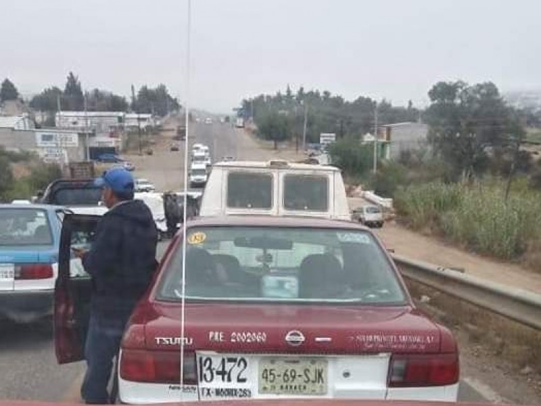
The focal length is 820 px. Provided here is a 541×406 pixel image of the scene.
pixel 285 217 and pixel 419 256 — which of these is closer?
pixel 285 217

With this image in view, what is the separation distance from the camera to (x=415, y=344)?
367 cm

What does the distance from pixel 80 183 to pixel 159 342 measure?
45.9 ft

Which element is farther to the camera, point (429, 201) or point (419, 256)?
point (429, 201)

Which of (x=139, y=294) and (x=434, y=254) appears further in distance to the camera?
(x=434, y=254)

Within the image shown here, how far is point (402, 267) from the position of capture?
31.4 feet

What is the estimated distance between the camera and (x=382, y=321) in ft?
12.5

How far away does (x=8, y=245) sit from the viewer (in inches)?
320

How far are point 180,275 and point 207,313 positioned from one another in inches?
20.6

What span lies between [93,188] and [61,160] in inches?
2289

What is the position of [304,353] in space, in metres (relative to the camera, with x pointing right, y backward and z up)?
(0.15, -3.59, -0.66)

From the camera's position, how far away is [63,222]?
5113 millimetres

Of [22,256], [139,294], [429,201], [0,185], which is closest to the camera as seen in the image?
[139,294]

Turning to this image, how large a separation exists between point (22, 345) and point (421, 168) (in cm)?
6381

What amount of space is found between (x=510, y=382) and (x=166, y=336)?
146 inches

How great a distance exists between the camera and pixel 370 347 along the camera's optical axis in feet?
11.9

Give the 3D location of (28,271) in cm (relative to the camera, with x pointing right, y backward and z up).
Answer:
(-230, -779, -65)

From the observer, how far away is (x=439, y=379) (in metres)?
3.70

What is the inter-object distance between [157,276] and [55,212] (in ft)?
16.5

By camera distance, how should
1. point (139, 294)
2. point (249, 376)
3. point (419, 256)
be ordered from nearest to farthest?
point (249, 376), point (139, 294), point (419, 256)

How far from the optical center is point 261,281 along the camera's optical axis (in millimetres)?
4258

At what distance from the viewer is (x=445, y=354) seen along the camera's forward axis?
371cm

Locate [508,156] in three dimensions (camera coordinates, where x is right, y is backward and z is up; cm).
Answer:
(2030, -6988, 395)
